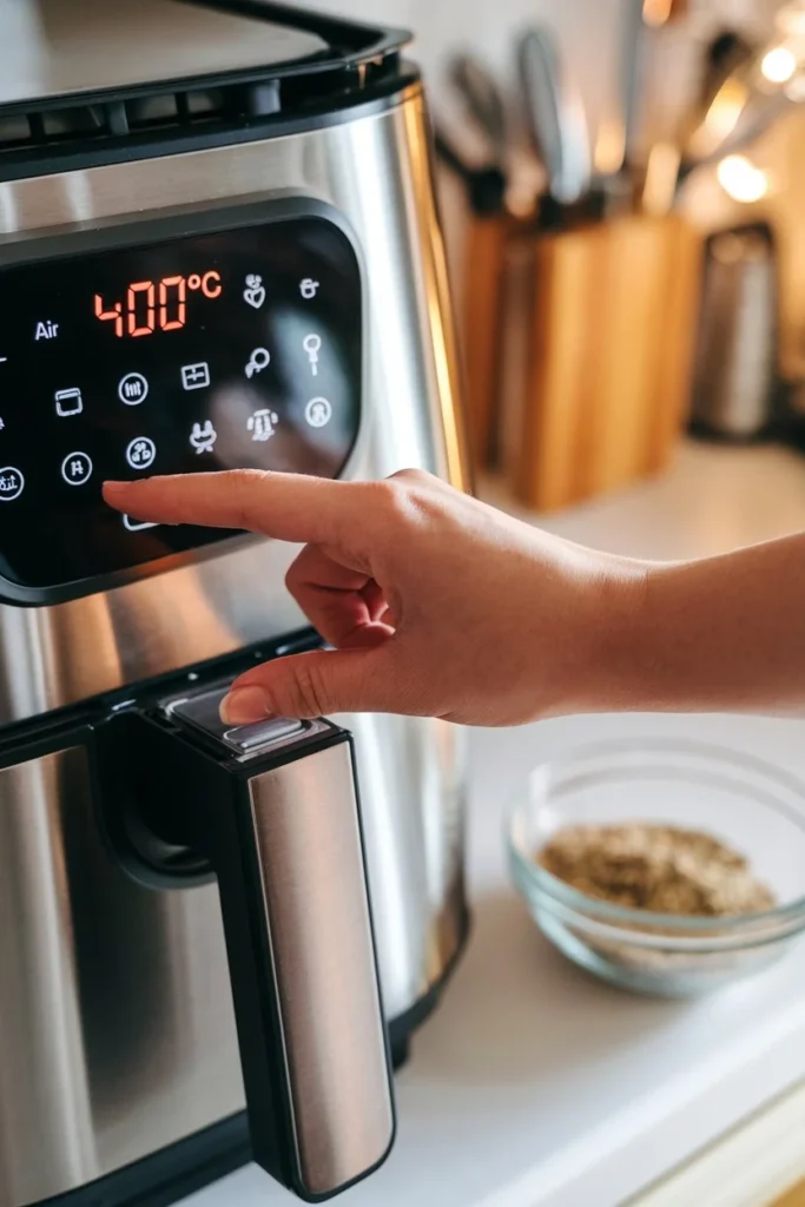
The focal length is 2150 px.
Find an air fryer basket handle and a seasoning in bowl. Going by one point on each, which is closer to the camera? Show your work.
Air fryer basket handle: at (304, 970), depth ≈ 64.0 cm
Seasoning in bowl: at (655, 870), depth ≈ 86.8 cm
Compare the depths: 64.0 < 86.8
Answer: air fryer basket handle
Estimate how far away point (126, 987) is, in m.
0.694
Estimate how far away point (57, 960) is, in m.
0.675
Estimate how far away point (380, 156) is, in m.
0.678
